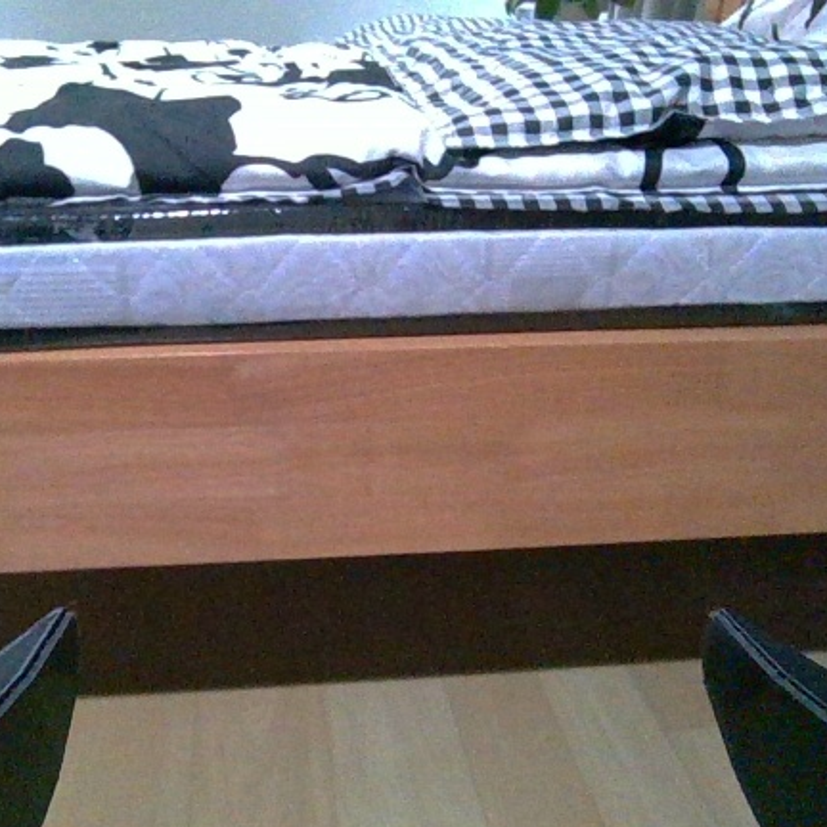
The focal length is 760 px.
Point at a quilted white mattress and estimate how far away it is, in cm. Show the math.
Pixel: (381, 276)
Edges: (321, 236), (324, 318)
Size in the image = √((324 - 321)² + (318 - 236)²) = 82 px
Physical size ≈ 5.0 cm
Distance = focal length · physical size / size in the image = 760 · 5.0 / 82 = 46.3 cm
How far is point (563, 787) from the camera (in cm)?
68.2
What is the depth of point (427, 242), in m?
0.465
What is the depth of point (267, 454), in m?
0.488
